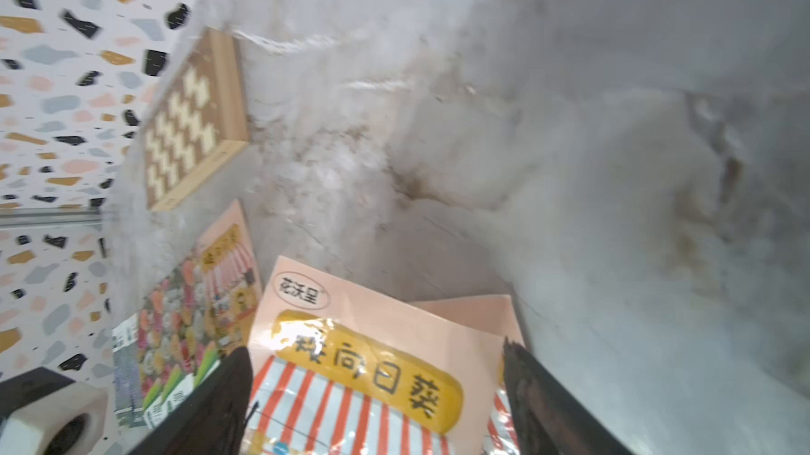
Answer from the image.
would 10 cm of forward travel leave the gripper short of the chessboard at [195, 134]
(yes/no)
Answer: Yes
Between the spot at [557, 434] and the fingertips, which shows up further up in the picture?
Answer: In the picture, the fingertips appear further up.
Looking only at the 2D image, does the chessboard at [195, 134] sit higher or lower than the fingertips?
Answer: In the 2D image, the chessboard at [195, 134] appears higher than the fingertips.
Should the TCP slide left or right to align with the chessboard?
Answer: It's left for the chessboard.
